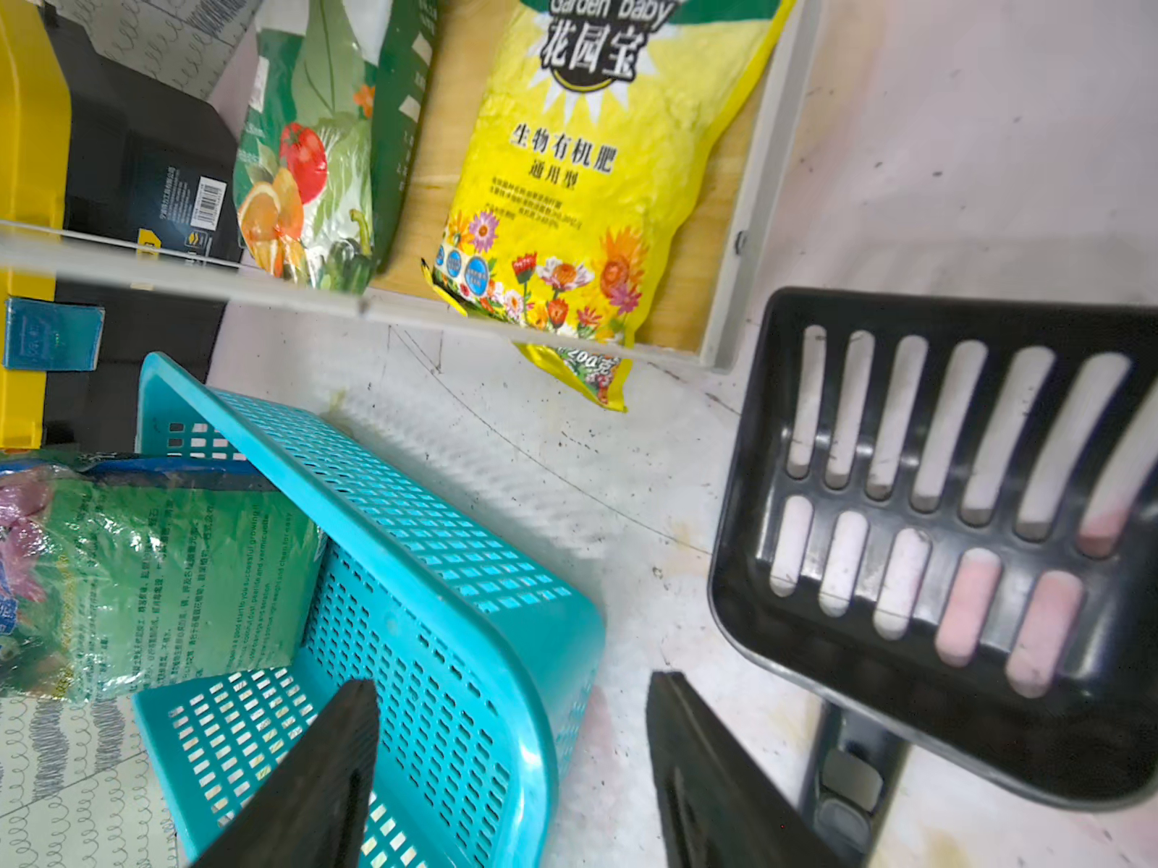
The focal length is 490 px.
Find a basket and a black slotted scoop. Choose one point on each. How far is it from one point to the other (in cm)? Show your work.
Basket: pixel (438, 616), depth ≈ 14.8 cm
Black slotted scoop: pixel (960, 565), depth ≈ 14.6 cm
Offset in the image plane ≈ 15.8 cm
Depth offset = 14.8 - 14.6 = 0.2 cm
Distance = √(offset in the image plane² + depth offset²) = √(15.8² + 0.2²) = 15.8 cm
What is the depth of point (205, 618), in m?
0.313
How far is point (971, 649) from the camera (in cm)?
14.6
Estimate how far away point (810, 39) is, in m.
0.161
